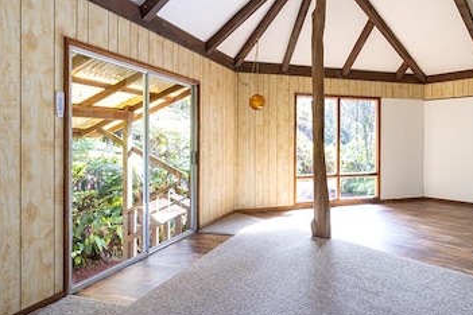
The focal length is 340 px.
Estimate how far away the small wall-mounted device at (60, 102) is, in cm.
262.1
